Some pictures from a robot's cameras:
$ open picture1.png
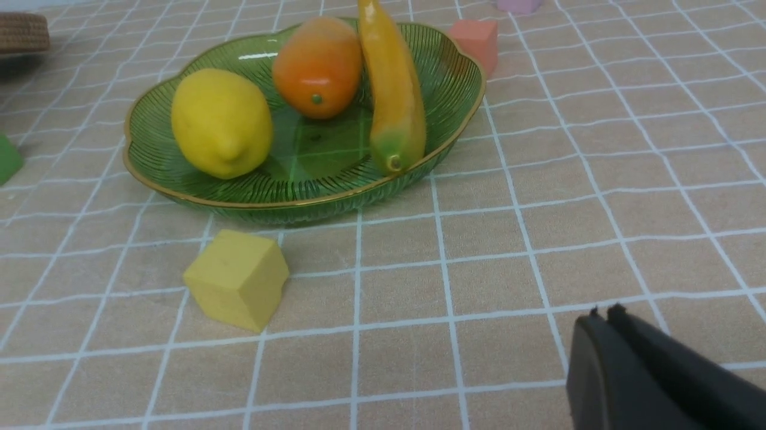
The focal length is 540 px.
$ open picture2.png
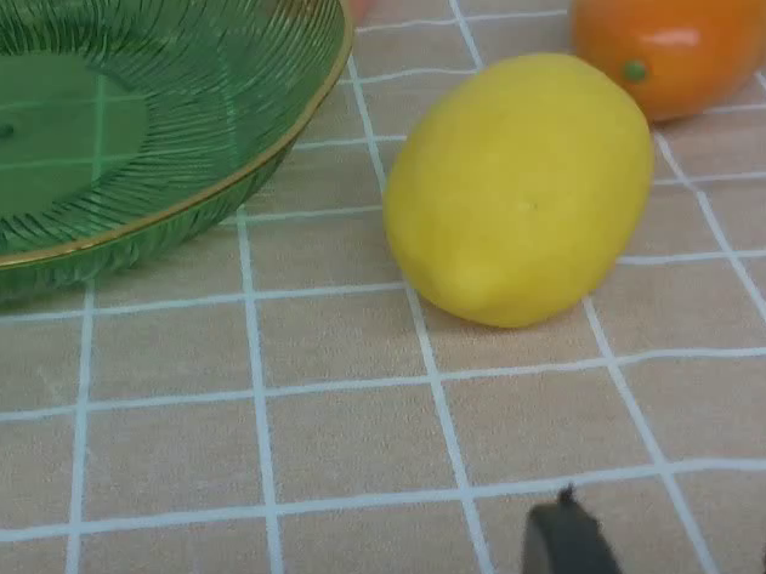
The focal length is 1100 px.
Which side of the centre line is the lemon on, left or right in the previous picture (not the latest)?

left

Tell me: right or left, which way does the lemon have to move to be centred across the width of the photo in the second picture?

left

